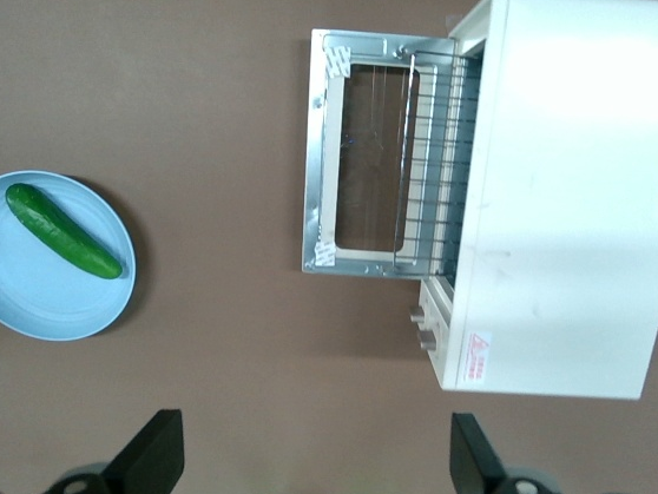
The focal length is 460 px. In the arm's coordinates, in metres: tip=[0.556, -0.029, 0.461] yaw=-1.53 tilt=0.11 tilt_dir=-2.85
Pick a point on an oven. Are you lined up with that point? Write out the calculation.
Oven: pixel (574, 198)
Where the gripper would land: (338, 215)
Gap right in the picture ≈ 0.211 m
Gap up in the picture ≈ 0.040 m
Picture right, in the arm's axes = (cos(yaw), sin(yaw)) = (cos(-1.53), sin(-1.53)) = (0.041, -0.999)
Picture up, in the arm's axes = (-sin(yaw), cos(yaw)) = (0.999, 0.041)
Move = gap right * picture right + gap up * picture up = 0.211 * (0.041, -0.999) + 0.040 * (0.999, 0.041) = (0.049, -0.209) m
New position = tip + move = (0.556, -0.029) + (0.049, -0.209) = (0.605, -0.238) m
Length of the move = sqrt(0.049^2 + (-0.209)^2) = 0.215 m
Lined up (within 0.02 m)? 0.215 >= 0.02, so no
